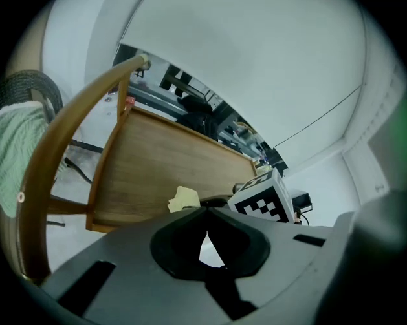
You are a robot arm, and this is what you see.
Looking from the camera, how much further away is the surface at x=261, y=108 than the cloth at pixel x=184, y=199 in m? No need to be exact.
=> 0.44 metres.
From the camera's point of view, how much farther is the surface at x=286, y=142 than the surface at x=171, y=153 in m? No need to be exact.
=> 0.82 metres.
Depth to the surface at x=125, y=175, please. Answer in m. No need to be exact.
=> 0.17 metres.
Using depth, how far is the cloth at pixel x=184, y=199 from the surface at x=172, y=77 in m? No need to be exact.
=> 1.52 metres.
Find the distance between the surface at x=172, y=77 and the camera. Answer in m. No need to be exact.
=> 1.02 metres.
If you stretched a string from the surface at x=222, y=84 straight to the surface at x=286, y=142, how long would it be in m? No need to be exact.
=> 1.20 metres.
